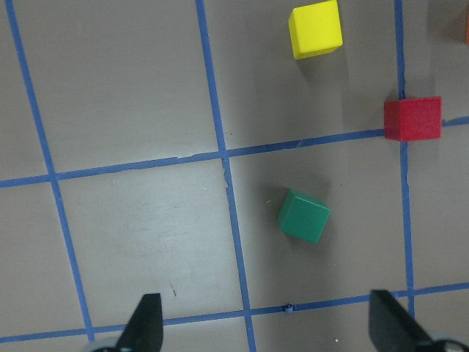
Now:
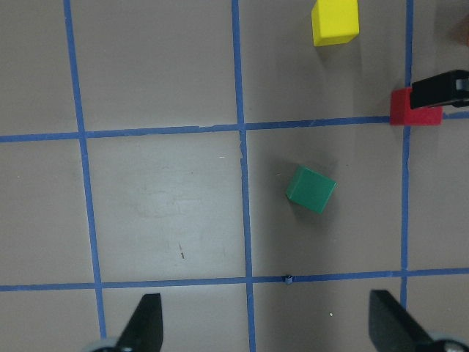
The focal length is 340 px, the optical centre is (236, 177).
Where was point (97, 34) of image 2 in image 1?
[56, 67]
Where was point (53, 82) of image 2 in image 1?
[15, 124]
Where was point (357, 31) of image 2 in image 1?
[340, 43]
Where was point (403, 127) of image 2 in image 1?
[399, 139]
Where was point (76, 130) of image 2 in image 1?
[46, 173]
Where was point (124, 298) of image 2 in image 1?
hidden
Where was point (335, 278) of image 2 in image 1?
[338, 303]
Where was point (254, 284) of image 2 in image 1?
[253, 317]
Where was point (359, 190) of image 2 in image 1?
[356, 210]
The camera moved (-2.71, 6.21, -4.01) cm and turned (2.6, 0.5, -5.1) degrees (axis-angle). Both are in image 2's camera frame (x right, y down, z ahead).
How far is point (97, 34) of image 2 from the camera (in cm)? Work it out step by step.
Match in image 1: (56, 67)
Lens distortion: small
Without the rotation = (56, 67) rotated by (-2.6, -0.5, 5.1) degrees = (65, 68)
Parallax in y = 68 - 34 = 34 px
Pixels from centre = 68 - 177 = -109 px
Depth = (focal length * move down - pixels from centre * move ahead) / parallax = (340 * 6.21 - (-109) * (-4.01)) / 34 = (2111.4 - 437.09) / 34 = 1674.31 / 34 = 49.2 cm
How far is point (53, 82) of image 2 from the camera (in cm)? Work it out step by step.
Match in image 1: (15, 124)
Lens distortion: small
Without the rotation = (15, 124) rotated by (-2.6, -0.5, 5.1) degrees = (17, 120)
Parallax in y = 120 - 82 = 38 px
Pixels from centre = 120 - 177 = -57 px
Depth = (focal length * move down - pixels from centre * move ahead) / parallax = (340 * 6.21 - (-57) * (-4.01)) / 38 = (2111.4 - 228.57) / 38 = 1882.83 / 38 = 49.5 cm
